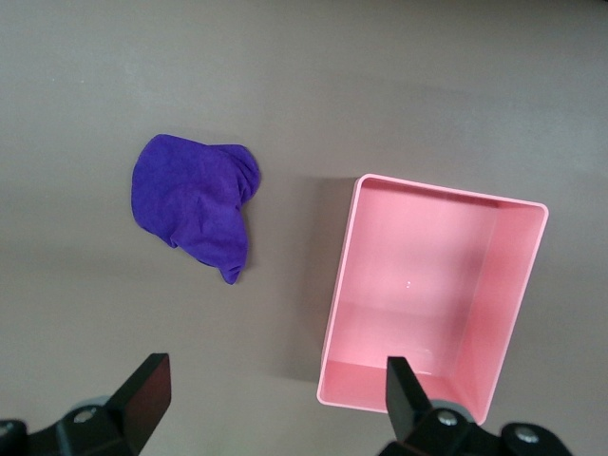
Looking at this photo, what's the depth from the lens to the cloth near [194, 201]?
Approximately 53 centimetres.
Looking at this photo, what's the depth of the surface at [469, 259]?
Approximately 56 centimetres.
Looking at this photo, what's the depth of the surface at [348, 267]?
Approximately 57 centimetres.
